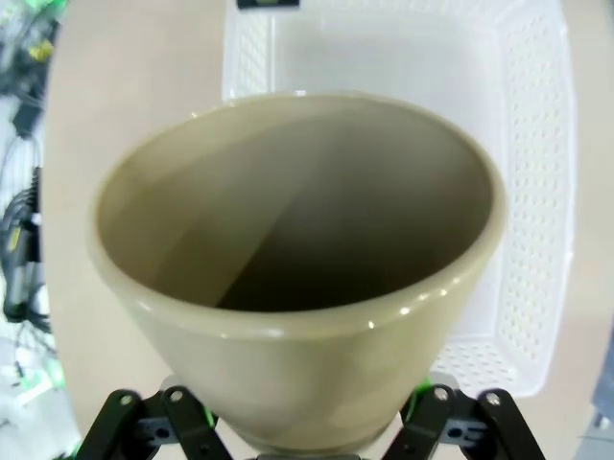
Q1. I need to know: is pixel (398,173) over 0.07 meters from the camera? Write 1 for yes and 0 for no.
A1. 1

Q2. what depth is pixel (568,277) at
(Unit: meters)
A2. The depth is 0.252 meters.

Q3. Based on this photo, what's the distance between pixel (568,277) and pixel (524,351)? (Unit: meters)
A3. Just about 0.096 meters.

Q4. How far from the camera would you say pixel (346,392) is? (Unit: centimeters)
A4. Estimated at 6.0 centimeters.

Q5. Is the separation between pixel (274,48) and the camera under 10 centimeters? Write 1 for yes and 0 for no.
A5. 0

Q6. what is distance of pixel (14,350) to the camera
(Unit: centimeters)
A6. Around 45.8 centimeters.

